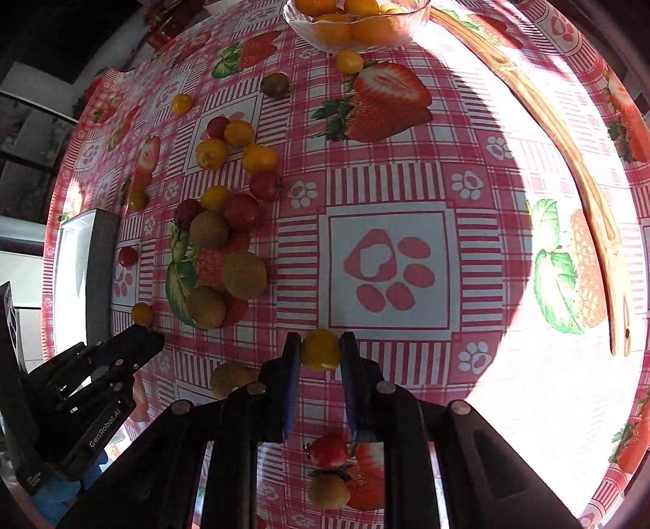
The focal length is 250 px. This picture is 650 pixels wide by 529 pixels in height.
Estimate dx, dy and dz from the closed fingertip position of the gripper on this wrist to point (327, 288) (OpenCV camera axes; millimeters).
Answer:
(4, -30, 8)

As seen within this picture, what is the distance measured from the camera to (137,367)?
0.140 metres

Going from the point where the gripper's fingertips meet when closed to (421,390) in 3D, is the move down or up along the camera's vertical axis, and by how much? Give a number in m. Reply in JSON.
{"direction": "down", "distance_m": 0.024}

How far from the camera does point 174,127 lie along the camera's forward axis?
0.202 metres

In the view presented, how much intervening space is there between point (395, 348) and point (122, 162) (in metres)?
0.381

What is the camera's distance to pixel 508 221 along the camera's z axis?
10.7 centimetres

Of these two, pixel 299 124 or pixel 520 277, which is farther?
pixel 299 124

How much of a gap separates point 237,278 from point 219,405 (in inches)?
2.97

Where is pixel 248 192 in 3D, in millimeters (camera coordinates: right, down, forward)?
(-48, -58, 160)

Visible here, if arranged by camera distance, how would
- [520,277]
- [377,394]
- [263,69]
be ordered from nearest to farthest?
[377,394], [520,277], [263,69]

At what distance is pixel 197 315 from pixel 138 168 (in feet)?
0.710

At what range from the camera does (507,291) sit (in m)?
0.106

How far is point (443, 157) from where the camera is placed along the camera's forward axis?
0.398 feet

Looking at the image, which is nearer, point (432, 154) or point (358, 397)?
point (358, 397)

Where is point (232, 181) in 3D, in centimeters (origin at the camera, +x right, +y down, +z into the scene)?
(-6.2, -7.0, 16.5)

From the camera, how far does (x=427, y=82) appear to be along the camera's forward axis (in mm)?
125

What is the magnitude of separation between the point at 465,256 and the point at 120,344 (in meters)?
0.239

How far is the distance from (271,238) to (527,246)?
6.03 inches

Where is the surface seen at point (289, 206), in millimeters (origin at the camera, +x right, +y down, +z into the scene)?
(-18, -43, 148)

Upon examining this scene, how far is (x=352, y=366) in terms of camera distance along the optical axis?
0.090m

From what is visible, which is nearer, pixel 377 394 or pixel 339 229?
pixel 377 394

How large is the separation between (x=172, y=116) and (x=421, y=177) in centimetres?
27.1

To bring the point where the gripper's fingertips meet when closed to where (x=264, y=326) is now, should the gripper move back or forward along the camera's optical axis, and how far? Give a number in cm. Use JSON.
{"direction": "forward", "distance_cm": 1.8}

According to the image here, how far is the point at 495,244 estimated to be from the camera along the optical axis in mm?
110

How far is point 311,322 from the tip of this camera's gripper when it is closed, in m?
0.016

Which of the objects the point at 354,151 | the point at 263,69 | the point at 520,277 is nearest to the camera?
the point at 520,277

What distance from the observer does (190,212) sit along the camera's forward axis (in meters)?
0.156
